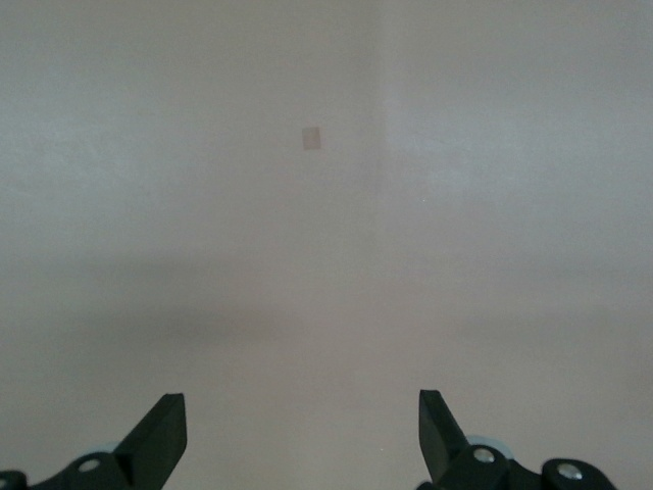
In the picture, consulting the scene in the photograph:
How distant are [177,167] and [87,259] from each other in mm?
180

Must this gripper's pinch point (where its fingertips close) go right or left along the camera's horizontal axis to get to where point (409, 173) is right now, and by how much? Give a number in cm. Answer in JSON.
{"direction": "right", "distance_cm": 12.2}

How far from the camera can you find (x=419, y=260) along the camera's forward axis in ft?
1.862

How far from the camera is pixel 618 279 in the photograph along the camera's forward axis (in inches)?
22.97

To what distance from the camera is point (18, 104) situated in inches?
20.45

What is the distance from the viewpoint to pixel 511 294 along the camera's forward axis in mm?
579

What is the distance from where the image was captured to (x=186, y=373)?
571 millimetres

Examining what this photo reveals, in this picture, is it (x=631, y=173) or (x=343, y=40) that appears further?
(x=631, y=173)

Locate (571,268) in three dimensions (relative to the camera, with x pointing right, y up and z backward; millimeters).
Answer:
(357, -29, -579)

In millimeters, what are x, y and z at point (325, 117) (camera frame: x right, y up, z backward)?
(-5, 180, -540)

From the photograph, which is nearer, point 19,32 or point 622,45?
point 19,32

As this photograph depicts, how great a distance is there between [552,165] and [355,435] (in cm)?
48.8

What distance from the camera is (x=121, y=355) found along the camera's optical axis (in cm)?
56.4

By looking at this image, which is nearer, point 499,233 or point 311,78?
point 311,78

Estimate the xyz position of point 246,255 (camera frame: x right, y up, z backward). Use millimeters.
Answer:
(-117, -9, -556)

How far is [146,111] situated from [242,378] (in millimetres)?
394

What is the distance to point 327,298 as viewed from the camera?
22.35 inches

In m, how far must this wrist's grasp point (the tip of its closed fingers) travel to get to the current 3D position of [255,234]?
0.408

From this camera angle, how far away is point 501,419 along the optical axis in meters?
0.599

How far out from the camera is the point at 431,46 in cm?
53.5

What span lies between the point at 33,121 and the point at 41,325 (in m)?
0.279

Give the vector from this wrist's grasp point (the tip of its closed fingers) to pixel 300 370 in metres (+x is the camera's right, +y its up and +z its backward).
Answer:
(-0.032, -0.114, -0.414)

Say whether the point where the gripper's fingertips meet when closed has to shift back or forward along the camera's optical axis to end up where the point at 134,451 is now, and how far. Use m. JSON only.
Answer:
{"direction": "back", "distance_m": 0.050}

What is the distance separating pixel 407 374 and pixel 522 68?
0.463 meters

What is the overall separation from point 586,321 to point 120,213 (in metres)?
0.692
